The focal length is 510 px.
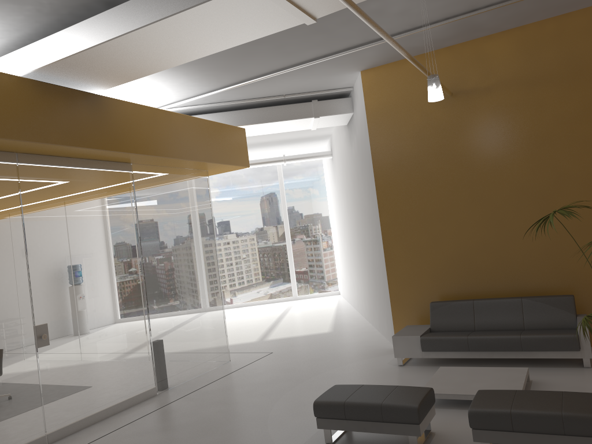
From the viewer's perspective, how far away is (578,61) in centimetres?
686

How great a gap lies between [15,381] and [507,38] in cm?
759

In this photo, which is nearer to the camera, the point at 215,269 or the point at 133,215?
the point at 133,215

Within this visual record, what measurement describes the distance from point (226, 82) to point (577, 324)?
6.03 m

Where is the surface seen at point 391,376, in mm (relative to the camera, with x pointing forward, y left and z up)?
(6692, -1249, -2011)

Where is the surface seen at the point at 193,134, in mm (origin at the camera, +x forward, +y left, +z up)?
(7823, 1557, 1328)

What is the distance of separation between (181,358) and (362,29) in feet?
17.4

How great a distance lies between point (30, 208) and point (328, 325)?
6.80 meters

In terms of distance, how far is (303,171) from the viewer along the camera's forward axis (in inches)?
644

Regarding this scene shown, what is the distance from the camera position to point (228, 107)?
950cm

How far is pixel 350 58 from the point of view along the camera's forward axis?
7.63 meters

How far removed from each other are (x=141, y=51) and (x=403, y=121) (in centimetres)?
428

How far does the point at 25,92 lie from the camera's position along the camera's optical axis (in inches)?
214

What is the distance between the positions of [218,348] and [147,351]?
5.25 feet

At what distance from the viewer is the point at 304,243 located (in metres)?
16.3

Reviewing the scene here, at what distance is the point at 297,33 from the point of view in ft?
21.3

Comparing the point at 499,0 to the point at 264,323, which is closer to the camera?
the point at 499,0

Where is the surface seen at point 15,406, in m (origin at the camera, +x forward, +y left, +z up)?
(5.43, 2.97, -1.95)

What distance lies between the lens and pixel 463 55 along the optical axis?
7.56 meters

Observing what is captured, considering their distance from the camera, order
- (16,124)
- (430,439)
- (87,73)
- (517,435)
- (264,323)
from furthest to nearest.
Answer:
(264,323), (87,73), (16,124), (430,439), (517,435)

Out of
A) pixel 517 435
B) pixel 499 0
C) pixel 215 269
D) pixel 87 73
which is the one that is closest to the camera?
pixel 517 435

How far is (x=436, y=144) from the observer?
778 cm

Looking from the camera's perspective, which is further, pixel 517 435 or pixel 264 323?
pixel 264 323
